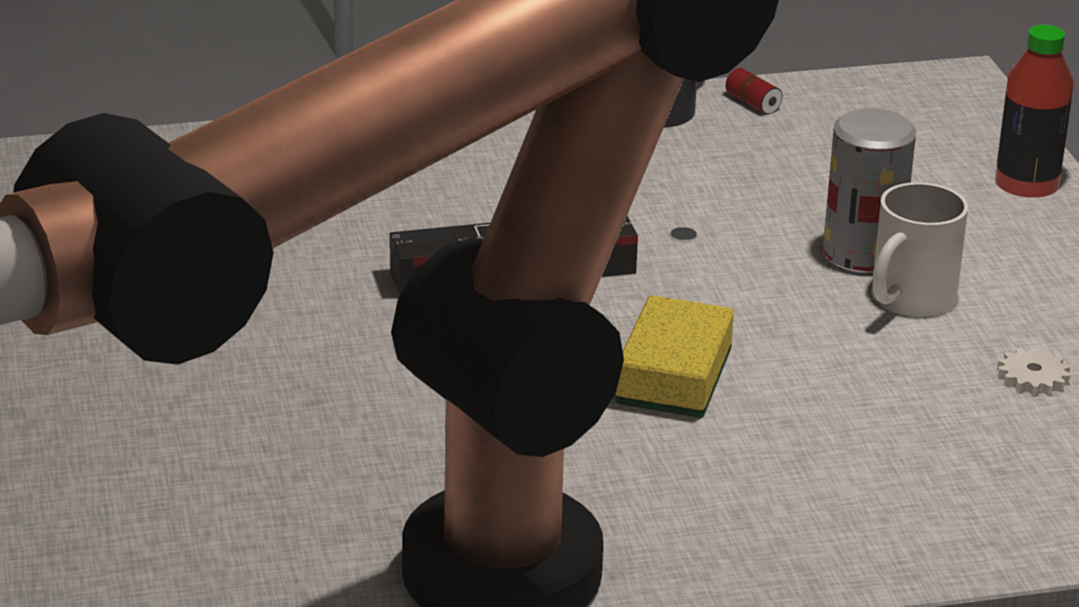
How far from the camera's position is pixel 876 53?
411.4 centimetres

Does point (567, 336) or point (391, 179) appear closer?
point (391, 179)

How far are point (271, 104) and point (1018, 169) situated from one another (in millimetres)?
960

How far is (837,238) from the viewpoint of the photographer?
7.271ft

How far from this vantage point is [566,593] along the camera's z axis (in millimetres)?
1807

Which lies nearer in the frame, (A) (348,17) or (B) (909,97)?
(B) (909,97)

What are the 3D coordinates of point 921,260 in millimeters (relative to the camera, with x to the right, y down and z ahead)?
(300, -33, 2143)

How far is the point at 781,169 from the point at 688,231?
14.5cm

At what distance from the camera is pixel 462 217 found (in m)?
2.290

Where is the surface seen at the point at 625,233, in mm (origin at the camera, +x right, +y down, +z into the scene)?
(69, -56, 2197)

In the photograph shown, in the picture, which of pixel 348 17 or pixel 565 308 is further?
pixel 348 17

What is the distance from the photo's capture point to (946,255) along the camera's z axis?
2.145 meters

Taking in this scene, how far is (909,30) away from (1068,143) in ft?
1.331

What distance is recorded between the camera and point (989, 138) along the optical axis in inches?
95.85

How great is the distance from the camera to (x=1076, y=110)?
396.9 centimetres

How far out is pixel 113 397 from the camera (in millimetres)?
2042

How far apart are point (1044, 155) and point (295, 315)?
660 mm

